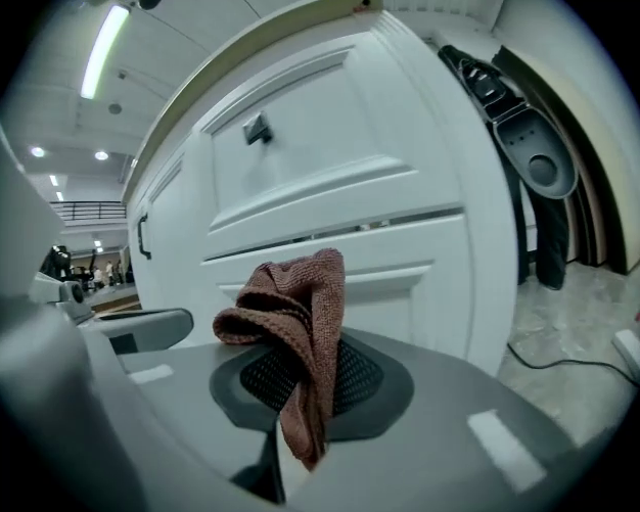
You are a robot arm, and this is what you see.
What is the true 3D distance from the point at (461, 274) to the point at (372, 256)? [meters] roughly 0.072 m
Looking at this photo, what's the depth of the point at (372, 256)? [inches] roughly 4.4 in
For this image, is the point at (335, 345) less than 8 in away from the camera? yes
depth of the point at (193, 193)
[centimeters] roughly 17.6 cm
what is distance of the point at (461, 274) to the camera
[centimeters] roughly 9.3 cm
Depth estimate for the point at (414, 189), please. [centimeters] roughly 9.5 cm
